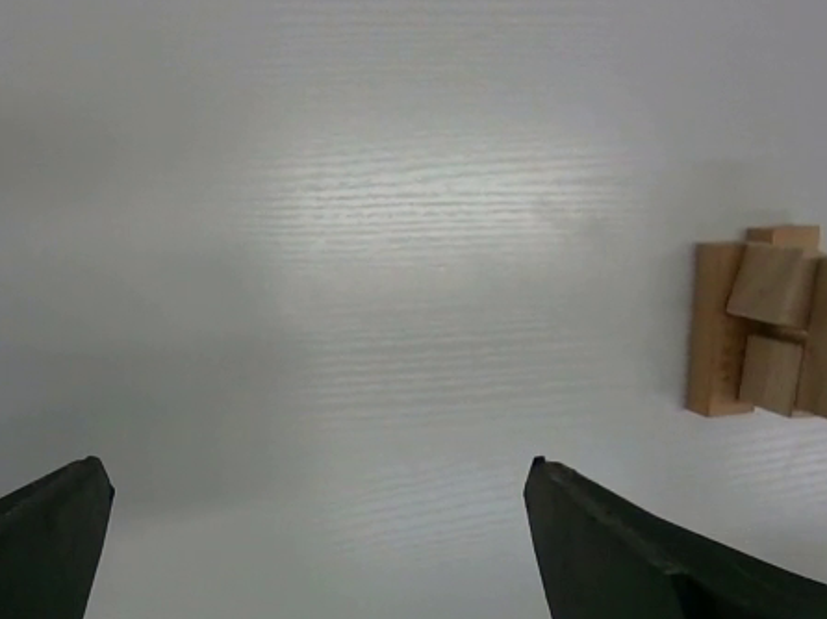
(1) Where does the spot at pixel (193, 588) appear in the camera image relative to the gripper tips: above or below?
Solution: Below.
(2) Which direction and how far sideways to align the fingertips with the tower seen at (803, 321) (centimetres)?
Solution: Right: 18.4 cm.
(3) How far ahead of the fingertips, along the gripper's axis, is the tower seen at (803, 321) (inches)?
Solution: 4.5 in.
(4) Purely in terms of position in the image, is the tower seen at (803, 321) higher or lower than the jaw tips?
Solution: Higher.
